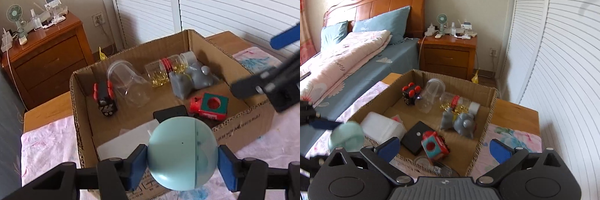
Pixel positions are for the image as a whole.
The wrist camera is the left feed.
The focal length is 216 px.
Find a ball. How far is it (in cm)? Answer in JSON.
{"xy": [183, 154], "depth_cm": 13.0}
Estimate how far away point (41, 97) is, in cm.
100.7
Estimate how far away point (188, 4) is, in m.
0.759
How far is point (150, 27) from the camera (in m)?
1.145
